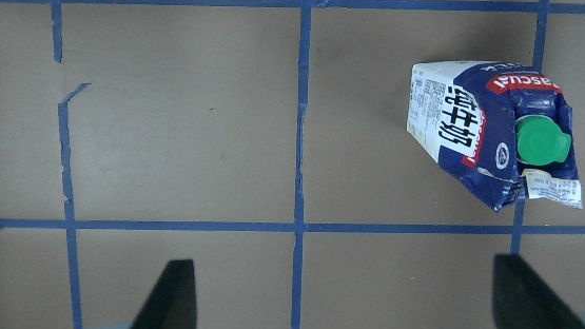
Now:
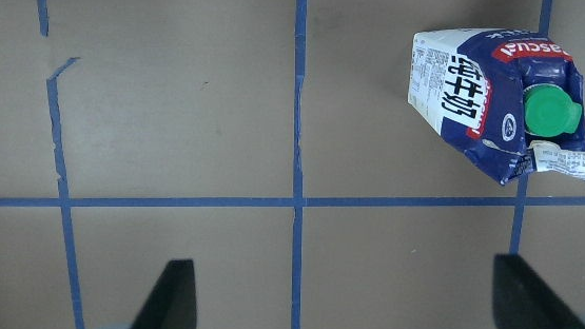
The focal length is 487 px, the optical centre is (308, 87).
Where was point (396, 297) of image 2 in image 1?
[395, 325]
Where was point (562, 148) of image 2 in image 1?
[553, 176]
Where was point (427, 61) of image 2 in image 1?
[425, 91]
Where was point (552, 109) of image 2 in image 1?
[543, 138]
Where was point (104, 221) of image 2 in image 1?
[108, 244]
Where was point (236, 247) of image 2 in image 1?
[237, 271]
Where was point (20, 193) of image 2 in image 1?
[27, 215]
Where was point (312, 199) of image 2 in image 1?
[313, 225]
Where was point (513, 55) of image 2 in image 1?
[506, 87]
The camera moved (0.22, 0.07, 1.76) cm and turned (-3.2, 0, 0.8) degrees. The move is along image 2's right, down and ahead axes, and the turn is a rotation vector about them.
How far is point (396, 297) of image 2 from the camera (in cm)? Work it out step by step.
Match in image 1: (395, 325)
Lens distortion: small
Without the rotation = (395, 325) rotated by (3.2, 0, -0.8) degrees = (396, 291)
Shift in y = 291 - 297 = -6 px, too small to triangulate
Depth by eye ≈ 54.8 cm
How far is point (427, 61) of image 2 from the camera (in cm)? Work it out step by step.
Match in image 1: (425, 91)
Lens distortion: small
Without the rotation = (425, 91) rotated by (3.2, 0, -0.8) degrees = (425, 62)
Shift in x = 425 - 427 = -2 px, too small to triangulate
Depth by eye ≈ 43.2 cm
